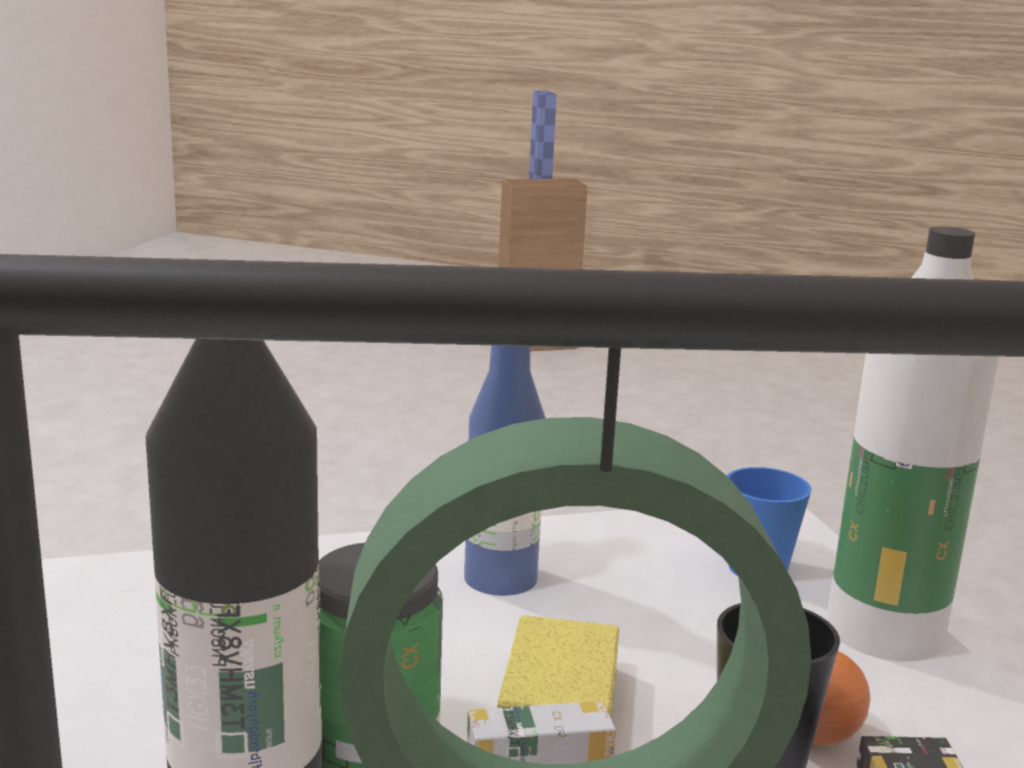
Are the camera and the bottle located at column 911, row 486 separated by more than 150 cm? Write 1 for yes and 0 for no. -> 0
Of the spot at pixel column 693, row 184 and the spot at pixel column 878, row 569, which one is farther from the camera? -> The spot at pixel column 693, row 184.
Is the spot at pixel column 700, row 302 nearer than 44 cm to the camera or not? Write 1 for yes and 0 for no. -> 1
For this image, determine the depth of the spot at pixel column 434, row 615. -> 70.6 cm.
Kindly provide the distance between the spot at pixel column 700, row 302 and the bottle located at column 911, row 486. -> 68.0 cm.
